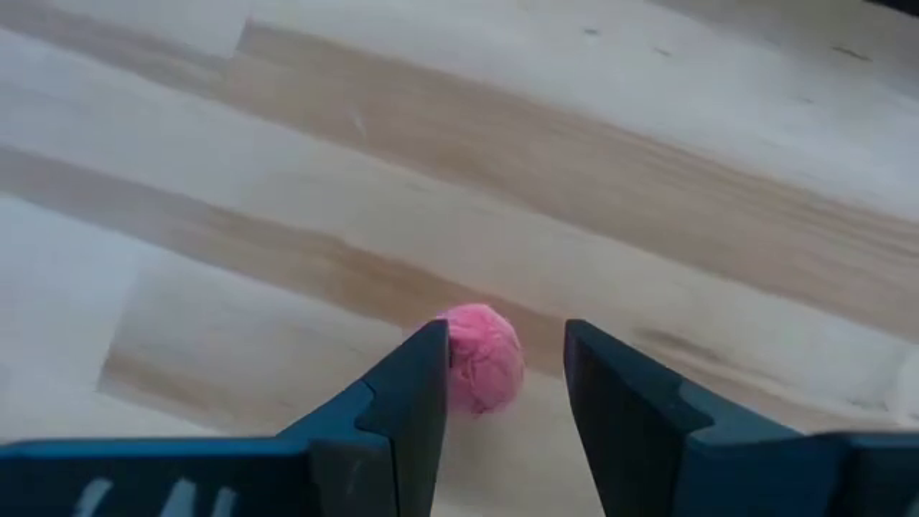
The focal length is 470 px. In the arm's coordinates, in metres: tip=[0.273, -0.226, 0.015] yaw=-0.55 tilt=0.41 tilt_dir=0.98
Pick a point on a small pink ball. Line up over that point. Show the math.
Small pink ball: pixel (486, 352)
Where the gripper would land: (507, 332)
Offset right in the image ≈ -0.006 m
Offset up in the image ≈ -0.005 m
Image right, in the arm's axes = (cos(yaw), sin(yaw)) = (cos(-0.55), sin(-0.55)) = (0.853, -0.523)
Image up, in the arm's axes = (-sin(yaw), cos(yaw)) = (0.523, 0.853)
Move = offset right · image right + offset up · image up = -0.006 · (0.853, -0.523) + (-0.005) · (0.523, 0.853) = (-0.008, -0.001) m
Target = tip + move = (0.273, -0.226) + (-0.008, -0.001) = (0.265, -0.227) m
Distance to move = √((-0.008)² + (-0.001)²) = 0.008 m
Lined up to begin with (within 0.02 m)? 0.008 < 0.02, so yes
